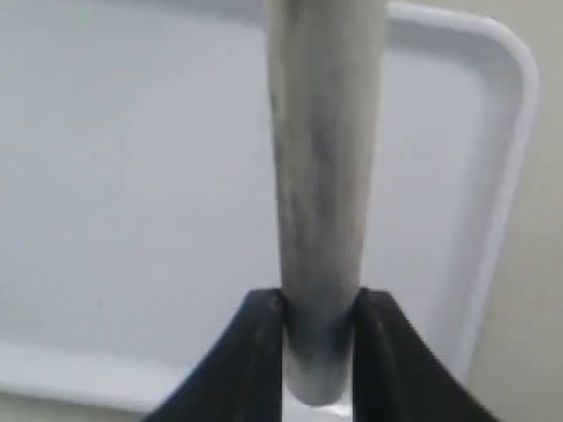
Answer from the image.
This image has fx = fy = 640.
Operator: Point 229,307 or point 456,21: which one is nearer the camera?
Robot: point 456,21
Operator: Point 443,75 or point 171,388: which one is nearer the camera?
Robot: point 443,75
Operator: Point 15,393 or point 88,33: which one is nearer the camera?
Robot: point 88,33
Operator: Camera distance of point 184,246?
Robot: 0.282 m
